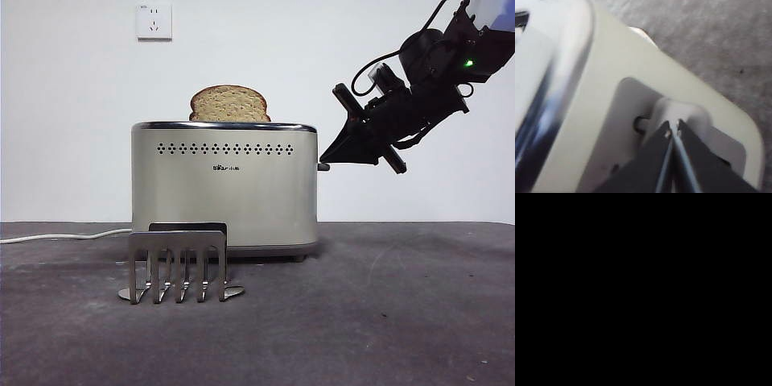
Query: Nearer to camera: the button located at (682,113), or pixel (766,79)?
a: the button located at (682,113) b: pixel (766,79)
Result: a
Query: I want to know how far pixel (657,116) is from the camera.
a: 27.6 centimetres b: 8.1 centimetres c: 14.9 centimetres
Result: c
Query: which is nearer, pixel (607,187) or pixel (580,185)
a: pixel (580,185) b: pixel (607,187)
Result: b
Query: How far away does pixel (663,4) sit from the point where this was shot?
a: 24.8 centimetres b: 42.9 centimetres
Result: b
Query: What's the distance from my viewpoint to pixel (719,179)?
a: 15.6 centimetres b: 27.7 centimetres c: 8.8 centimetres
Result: c
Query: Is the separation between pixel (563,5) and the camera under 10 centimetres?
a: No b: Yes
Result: a
